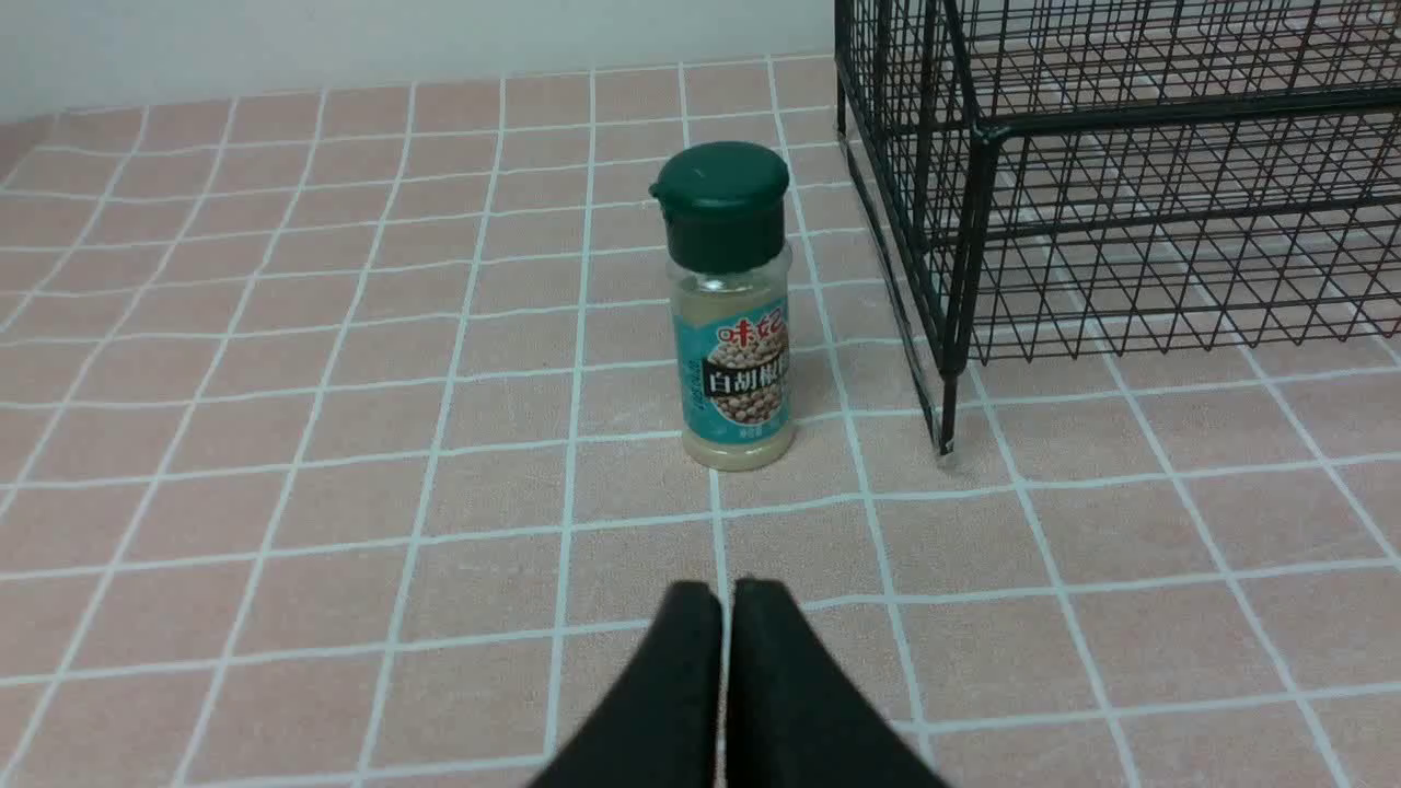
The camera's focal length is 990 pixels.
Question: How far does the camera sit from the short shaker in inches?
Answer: 11

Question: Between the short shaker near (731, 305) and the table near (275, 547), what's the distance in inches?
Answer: 6

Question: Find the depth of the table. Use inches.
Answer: 12

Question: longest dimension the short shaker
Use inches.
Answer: 4

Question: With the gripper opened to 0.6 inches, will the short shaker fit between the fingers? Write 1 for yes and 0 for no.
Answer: 0

